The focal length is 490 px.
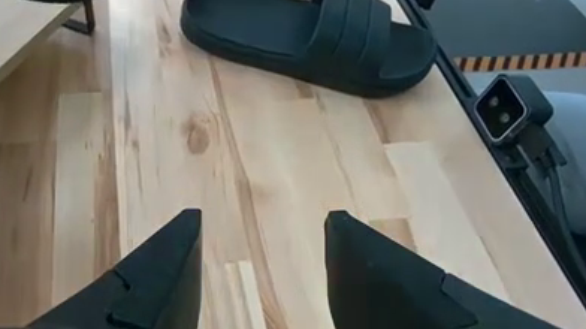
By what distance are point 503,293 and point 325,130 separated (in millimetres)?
183

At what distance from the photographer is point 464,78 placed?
1.663 ft

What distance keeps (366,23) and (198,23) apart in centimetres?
15.2

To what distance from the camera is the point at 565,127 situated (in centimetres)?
79.0

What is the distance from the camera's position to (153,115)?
0.398 m

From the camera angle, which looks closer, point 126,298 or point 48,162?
point 126,298

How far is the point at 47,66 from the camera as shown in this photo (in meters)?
0.403

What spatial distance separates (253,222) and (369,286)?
0.931 ft

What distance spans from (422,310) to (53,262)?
0.986ft

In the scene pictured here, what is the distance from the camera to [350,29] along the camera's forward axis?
43.0 cm

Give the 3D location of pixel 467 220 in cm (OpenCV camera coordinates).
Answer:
(13.5, 4.4, 40.7)

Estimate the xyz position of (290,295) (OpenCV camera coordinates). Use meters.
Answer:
(-0.003, 0.089, 0.336)

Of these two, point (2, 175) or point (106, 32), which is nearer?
point (2, 175)

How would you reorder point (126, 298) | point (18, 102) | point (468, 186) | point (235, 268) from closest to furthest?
point (126, 298) < point (235, 268) < point (18, 102) < point (468, 186)

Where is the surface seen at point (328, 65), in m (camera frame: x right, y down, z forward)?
(0.029, -0.089, 0.439)

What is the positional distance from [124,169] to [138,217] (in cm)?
4.4

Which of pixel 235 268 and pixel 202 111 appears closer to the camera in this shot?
pixel 235 268

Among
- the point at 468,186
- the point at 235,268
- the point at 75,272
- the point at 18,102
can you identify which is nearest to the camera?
the point at 75,272

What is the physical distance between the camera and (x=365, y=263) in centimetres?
8.3

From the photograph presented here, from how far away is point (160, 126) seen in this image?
1.289 ft

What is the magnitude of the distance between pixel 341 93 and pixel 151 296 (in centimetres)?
41.0

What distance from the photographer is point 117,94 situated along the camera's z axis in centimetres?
40.2

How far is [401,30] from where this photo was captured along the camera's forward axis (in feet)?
1.602
